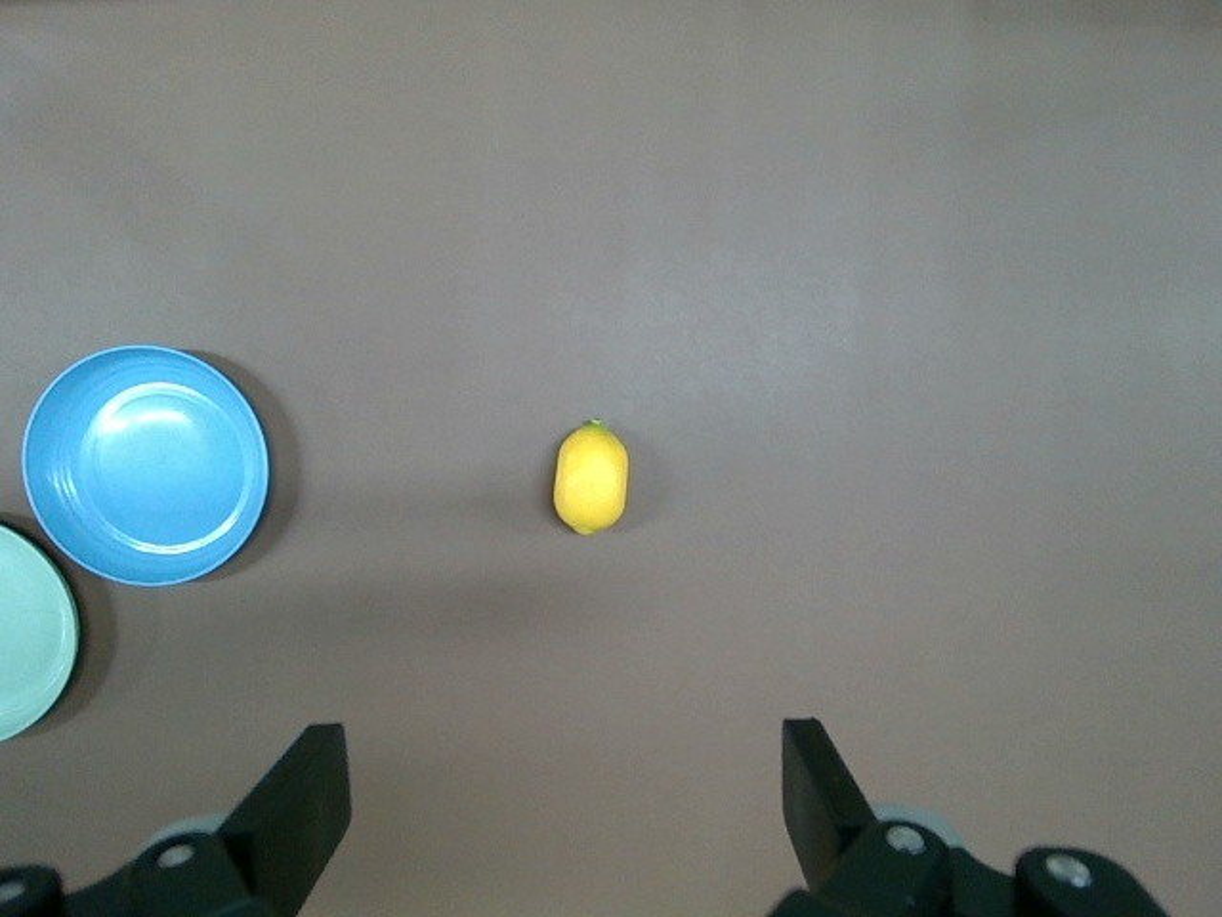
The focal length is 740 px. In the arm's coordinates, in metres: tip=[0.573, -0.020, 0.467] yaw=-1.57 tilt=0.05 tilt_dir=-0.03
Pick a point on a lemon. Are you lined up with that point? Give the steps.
Lemon: pixel (592, 463)
Spot straight below the gripper: (596, 500)
Error right in the picture ~ -0.002 m
Error up in the picture ~ 0.029 m
Picture right, in the arm's axes = (cos(yaw), sin(yaw)) = (cos(-1.57), sin(-1.57)) = (0.001, -1.000)
Picture up, in the arm's axes = (-sin(yaw), cos(yaw)) = (1.000, 0.001)
Move = error right * picture right + error up * picture up = -0.002 * (0.001, -1.000) + 0.029 * (1.000, 0.001) = (0.029, 0.002) m
New position = tip + move = (0.573, -0.020) + (0.029, 0.002) = (0.602, -0.018) m
Distance to move = sqrt(0.029**2 + 0.002**2) = 0.029 m
Lined up (within 0.02 m)? 0.029 >= 0.02, so no
